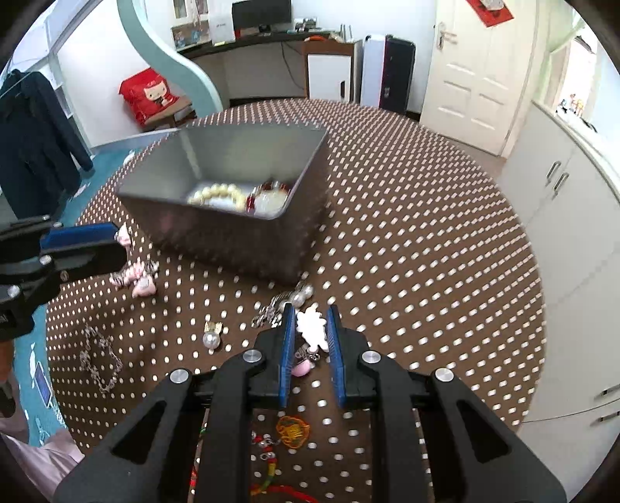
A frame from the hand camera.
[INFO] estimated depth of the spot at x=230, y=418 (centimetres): 4.8
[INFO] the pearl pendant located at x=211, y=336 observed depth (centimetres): 13.9
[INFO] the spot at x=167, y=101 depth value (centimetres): 126.5
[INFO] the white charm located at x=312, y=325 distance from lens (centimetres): 14.2
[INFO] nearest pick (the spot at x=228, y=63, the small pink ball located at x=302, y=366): small pink ball located at x=302, y=366
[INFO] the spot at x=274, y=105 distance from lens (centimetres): 36.2
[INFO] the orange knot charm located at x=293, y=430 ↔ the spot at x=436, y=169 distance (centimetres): 28.6
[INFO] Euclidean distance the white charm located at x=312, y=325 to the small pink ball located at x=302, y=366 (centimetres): 2.6
